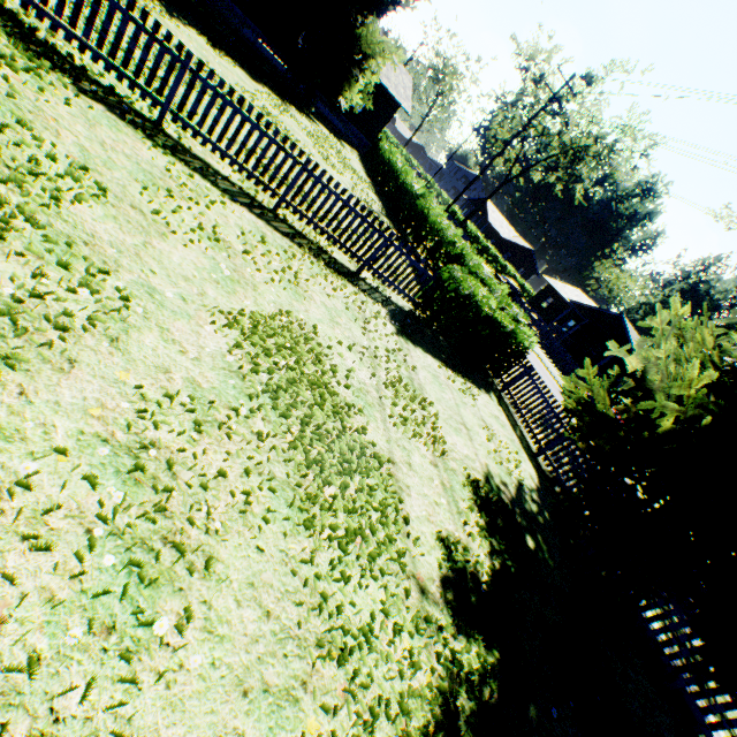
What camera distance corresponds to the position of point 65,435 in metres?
2.61

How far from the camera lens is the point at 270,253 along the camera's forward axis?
265 inches

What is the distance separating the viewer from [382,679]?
3.09 meters

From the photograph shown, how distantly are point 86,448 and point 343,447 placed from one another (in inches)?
103

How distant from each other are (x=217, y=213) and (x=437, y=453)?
18.3 feet

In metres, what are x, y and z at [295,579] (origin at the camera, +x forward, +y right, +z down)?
(3.11, -0.62, 1.78)

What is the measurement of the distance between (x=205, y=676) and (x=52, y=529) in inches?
51.6

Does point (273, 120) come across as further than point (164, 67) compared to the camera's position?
Yes

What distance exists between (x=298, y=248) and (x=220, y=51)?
48.2 feet

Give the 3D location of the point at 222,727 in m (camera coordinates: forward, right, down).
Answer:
(2.21, -0.87, 2.15)

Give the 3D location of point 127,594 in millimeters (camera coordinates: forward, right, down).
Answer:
(2291, -1500, 1407)

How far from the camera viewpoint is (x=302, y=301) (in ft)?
21.1

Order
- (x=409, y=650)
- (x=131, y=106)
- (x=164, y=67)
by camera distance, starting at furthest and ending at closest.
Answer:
(x=164, y=67) → (x=131, y=106) → (x=409, y=650)

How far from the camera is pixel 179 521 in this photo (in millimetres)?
2770

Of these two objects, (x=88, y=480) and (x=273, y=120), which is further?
(x=273, y=120)

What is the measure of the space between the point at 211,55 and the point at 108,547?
18283 millimetres

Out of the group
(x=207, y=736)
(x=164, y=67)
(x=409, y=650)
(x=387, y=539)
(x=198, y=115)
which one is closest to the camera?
(x=207, y=736)

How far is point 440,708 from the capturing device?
3.29 metres

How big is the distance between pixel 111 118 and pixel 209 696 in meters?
7.68

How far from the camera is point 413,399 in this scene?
23.0ft

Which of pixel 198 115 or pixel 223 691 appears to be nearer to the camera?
pixel 223 691

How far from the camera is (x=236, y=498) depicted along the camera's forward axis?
10.5 ft

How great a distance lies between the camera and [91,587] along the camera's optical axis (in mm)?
2197
